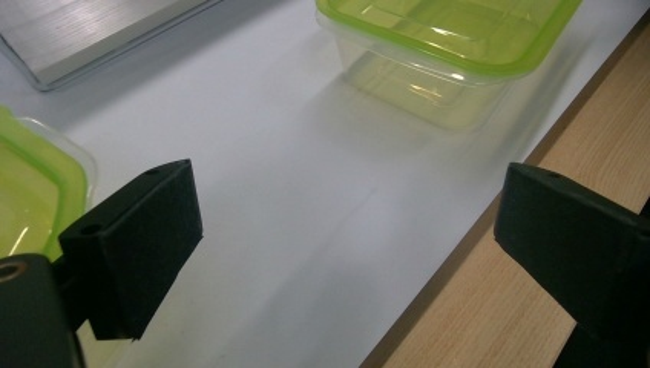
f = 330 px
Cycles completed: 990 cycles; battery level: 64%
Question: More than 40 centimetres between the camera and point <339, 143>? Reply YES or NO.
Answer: NO

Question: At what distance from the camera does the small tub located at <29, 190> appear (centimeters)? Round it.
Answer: about 17 centimetres

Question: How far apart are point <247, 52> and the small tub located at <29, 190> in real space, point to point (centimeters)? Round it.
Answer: about 15 centimetres

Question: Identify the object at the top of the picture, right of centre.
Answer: It is a clear plastic container with a green lid.

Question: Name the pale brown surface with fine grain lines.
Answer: A wood-grain tabletop

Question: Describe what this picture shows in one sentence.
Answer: Two black gripper fingers are held open over a white surface with green-lidded clear plastic containers on it and a strip of wood-grain surface along the right side.

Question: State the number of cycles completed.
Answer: 990 cycles

